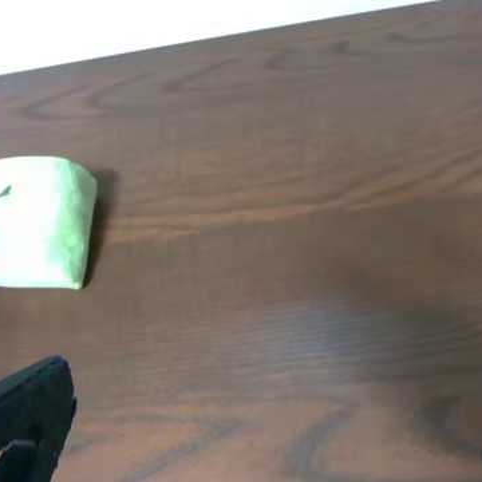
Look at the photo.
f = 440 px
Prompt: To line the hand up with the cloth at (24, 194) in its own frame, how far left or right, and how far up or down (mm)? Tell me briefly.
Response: Shift 240 mm to the left and 58 mm down.

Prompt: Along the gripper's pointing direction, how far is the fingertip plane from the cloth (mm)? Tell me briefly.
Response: 308 mm.

